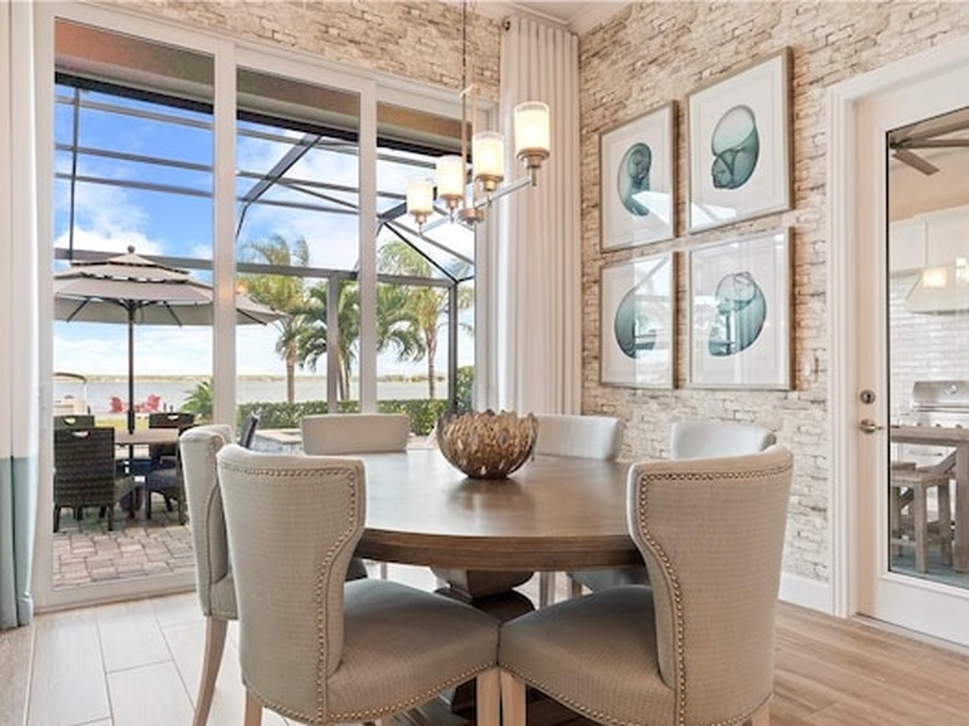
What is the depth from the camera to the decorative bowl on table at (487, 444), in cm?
209.6
